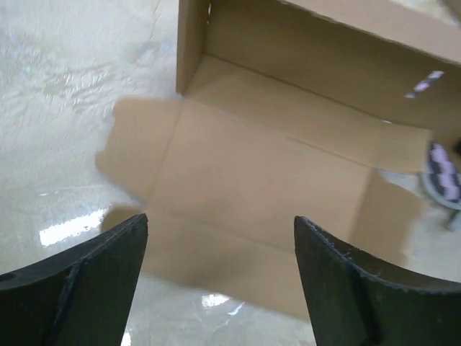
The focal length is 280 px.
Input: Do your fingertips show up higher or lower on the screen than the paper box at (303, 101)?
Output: lower
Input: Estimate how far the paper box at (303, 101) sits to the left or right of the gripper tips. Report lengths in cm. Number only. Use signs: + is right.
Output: 7.7
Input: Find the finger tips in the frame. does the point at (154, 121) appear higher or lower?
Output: higher
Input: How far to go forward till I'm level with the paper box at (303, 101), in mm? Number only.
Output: 157
